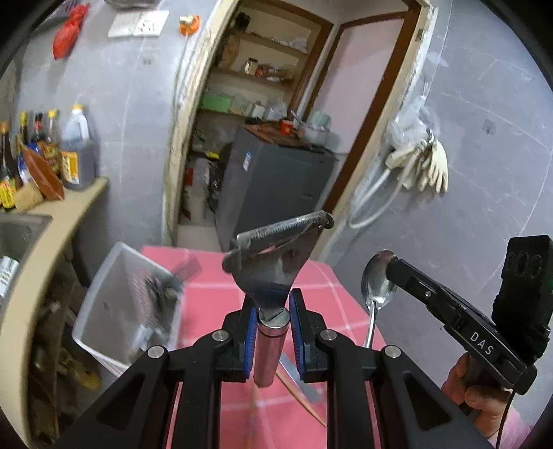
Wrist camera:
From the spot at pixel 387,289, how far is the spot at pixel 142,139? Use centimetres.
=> 67.6
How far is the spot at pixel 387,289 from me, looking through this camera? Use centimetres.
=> 15.0
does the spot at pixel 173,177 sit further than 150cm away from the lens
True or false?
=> false
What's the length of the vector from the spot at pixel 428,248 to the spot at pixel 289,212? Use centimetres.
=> 84.1
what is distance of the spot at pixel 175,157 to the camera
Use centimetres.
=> 57.4
